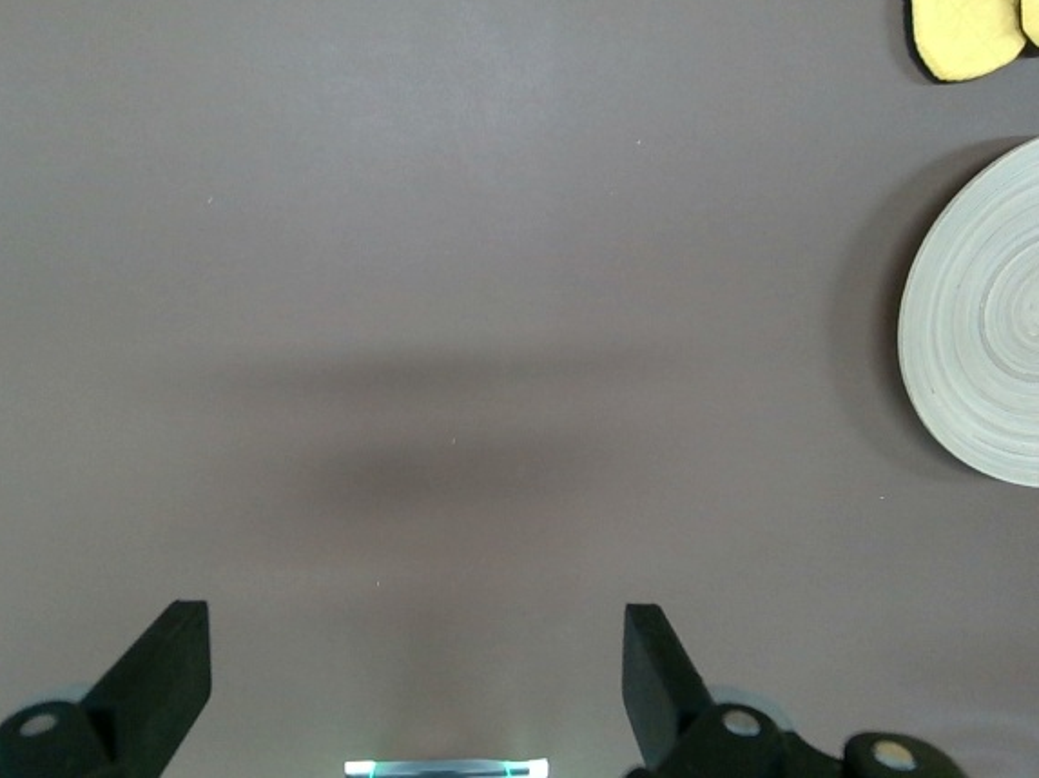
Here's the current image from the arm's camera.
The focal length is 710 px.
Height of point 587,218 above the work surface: 0.0 centimeters
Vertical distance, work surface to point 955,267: 1.7 centimeters
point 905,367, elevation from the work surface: 1.8 centimeters
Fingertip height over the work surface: 42.7 centimeters
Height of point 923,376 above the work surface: 1.8 centimeters
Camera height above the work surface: 57.5 centimeters
